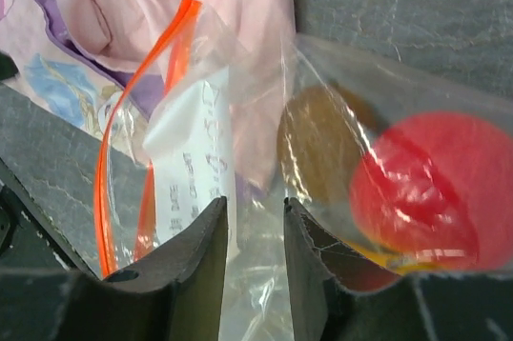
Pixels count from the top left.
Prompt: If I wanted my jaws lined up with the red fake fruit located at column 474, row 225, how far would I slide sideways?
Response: right by 8.7 centimetres

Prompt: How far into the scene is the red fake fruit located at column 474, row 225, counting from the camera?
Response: about 14.6 centimetres

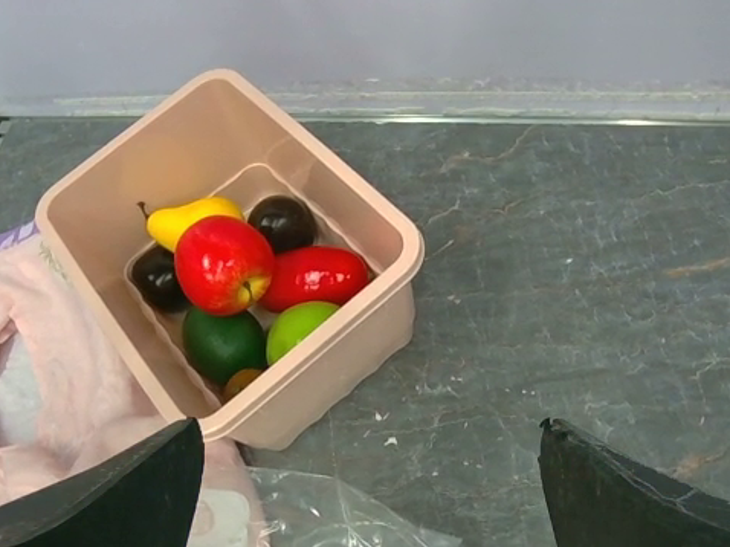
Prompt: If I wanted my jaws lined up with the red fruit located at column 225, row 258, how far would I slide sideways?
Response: left by 11.4 centimetres

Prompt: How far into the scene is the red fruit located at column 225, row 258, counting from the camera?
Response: about 46.2 centimetres

